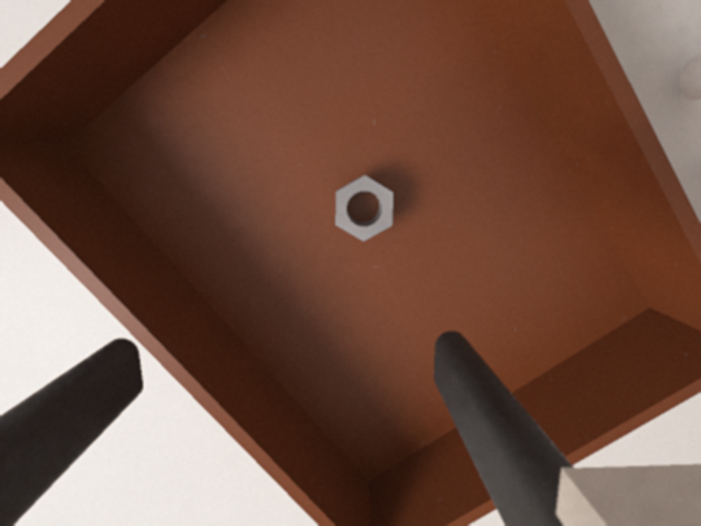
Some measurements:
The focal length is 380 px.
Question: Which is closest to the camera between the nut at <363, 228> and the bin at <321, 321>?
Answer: The nut sits closer.

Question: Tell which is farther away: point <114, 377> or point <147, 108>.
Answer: I think point <147, 108>.

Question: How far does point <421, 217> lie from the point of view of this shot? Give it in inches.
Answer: Approximately 9.1 inches.

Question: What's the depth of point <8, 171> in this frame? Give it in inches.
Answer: The camera is 6.6 inches from point <8, 171>.

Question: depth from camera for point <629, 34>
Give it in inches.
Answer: 8.3 inches or so.

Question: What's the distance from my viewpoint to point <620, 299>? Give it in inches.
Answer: 9.7 inches from the camera.

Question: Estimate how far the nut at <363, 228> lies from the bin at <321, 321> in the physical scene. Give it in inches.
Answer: Approximately 2.8 inches.

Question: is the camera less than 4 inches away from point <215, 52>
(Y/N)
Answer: N.

